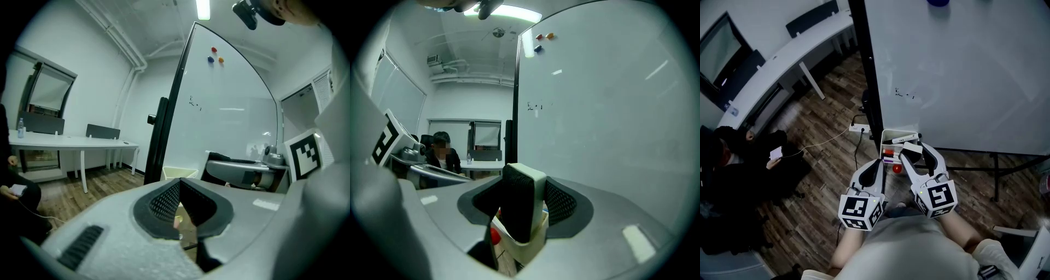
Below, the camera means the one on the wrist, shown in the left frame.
1. Tell me how far it is between the surface at (x=201, y=126) and the surface at (x=144, y=80).
roughly 93.9 inches
2. Which is further into the scene, the surface at (x=201, y=126) or the surface at (x=150, y=193)?
the surface at (x=201, y=126)
3. How far is the surface at (x=153, y=64) from where the picture was taken?
roughly 71.0 inches
4. Is the surface at (x=248, y=135) farther from the camera than the surface at (x=174, y=195), or is it the other way around?
the surface at (x=248, y=135)
5. Range to the surface at (x=130, y=121)?
roughly 74.0 inches
6. Camera distance of the surface at (x=144, y=80)?
roughly 72.1 inches
